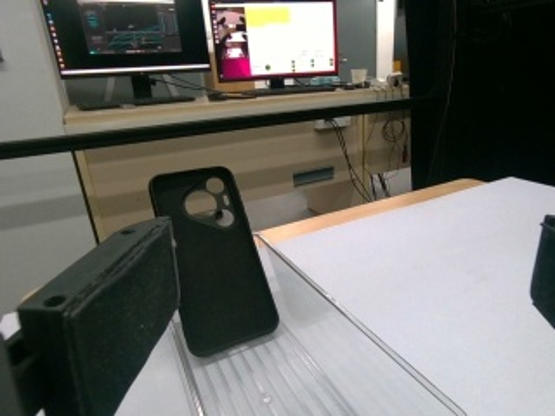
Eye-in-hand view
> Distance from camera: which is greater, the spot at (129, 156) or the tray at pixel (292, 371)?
The spot at (129, 156)
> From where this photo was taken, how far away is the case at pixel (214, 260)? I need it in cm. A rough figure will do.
34 centimeters
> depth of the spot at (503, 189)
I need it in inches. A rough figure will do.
25 inches
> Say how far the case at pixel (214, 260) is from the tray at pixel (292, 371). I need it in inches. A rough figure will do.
5 inches
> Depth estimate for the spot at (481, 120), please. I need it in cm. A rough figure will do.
150 centimeters
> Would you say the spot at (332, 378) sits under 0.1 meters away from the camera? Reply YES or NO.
NO
